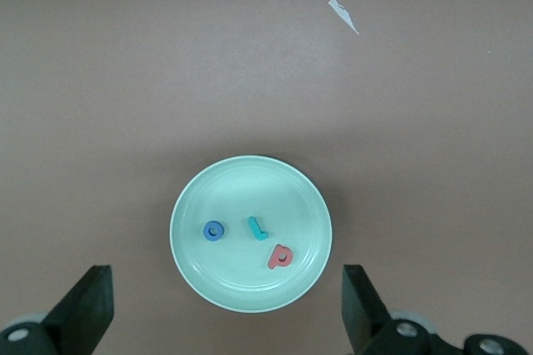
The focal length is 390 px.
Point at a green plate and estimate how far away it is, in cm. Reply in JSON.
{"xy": [242, 188], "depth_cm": 48.9}
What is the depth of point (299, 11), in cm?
47.4
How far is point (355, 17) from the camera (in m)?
0.473
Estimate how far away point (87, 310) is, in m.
0.128
